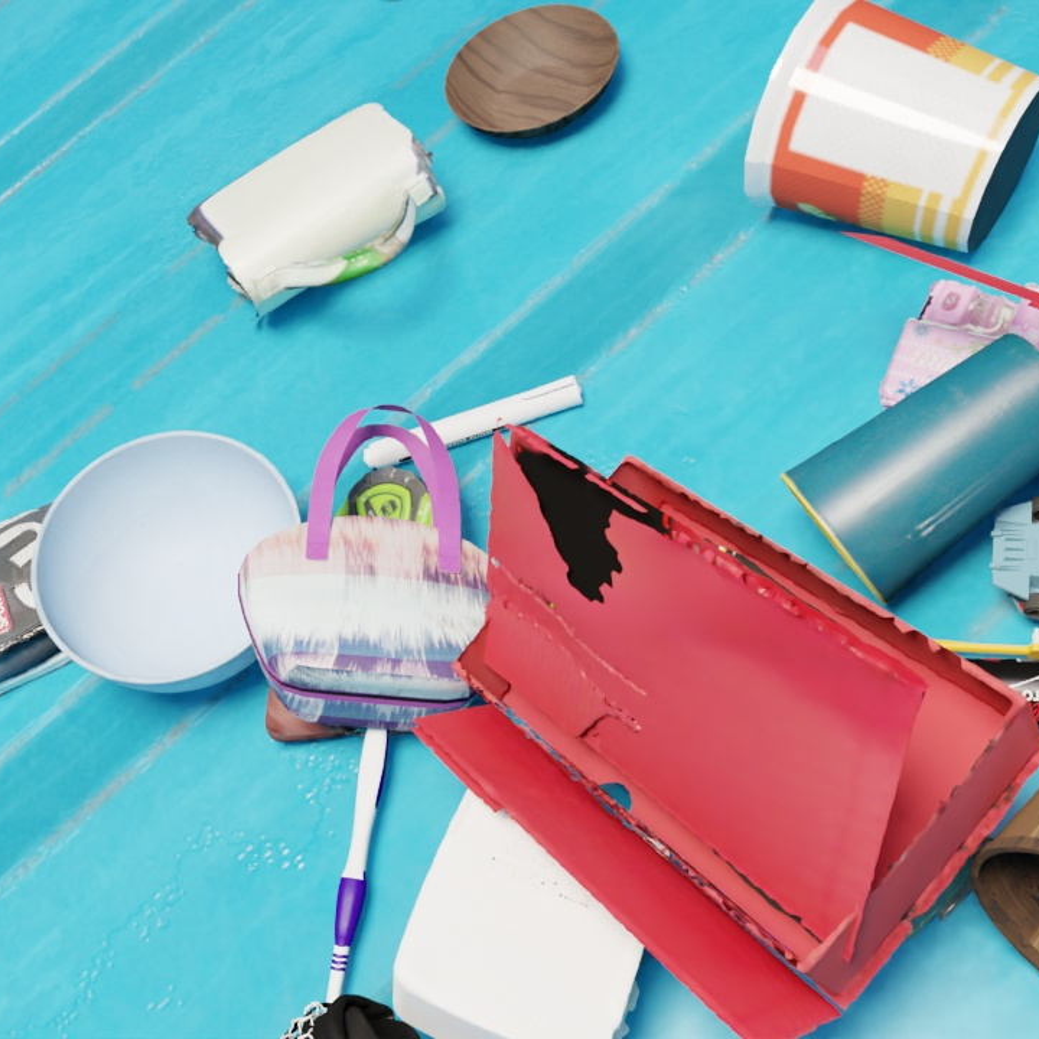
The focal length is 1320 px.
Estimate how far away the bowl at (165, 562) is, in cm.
73.8
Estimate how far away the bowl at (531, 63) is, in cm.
89.5
